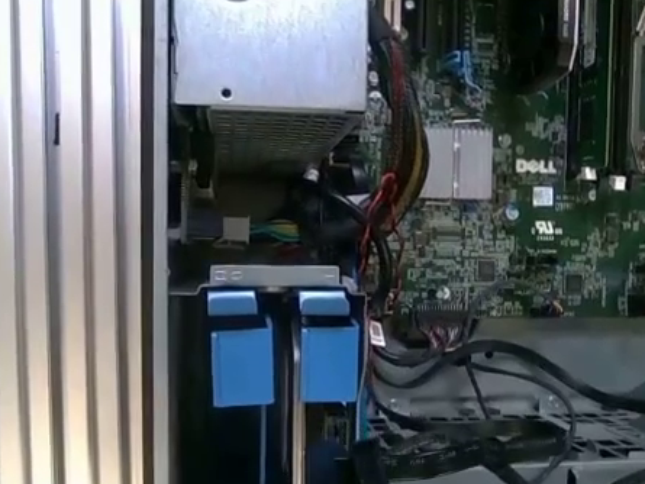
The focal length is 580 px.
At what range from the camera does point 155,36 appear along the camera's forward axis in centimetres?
17.4

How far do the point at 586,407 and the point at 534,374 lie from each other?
38mm

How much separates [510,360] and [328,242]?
0.163 m

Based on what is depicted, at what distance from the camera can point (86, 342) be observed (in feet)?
1.065

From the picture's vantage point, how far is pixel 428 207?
1.127 feet

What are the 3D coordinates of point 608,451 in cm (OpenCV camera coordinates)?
(14.6, 10.7, 29.1)

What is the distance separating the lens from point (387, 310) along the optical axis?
34.0cm

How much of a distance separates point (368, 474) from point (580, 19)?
259mm

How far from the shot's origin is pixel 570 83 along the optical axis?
1.189 feet

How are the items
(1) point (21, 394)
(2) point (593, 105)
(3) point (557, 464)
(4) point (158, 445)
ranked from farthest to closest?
(2) point (593, 105) → (1) point (21, 394) → (3) point (557, 464) → (4) point (158, 445)

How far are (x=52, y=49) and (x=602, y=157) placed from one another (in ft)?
1.044

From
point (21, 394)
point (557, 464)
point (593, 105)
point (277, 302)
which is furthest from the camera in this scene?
point (593, 105)

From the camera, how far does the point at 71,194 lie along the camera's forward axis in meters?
0.327

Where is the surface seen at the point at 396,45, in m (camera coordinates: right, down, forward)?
(0.033, -0.089, 0.272)

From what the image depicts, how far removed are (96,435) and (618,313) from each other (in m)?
0.331

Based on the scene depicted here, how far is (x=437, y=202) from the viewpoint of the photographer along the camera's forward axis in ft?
1.122

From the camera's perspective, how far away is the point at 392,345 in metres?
0.347

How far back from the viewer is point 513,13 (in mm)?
342

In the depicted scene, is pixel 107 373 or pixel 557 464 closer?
pixel 557 464

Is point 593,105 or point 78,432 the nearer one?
point 78,432

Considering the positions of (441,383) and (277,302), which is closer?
(277,302)

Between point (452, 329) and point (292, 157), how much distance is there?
14.8 centimetres

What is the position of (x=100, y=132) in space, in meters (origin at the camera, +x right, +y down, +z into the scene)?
(-0.129, -0.063, 0.332)
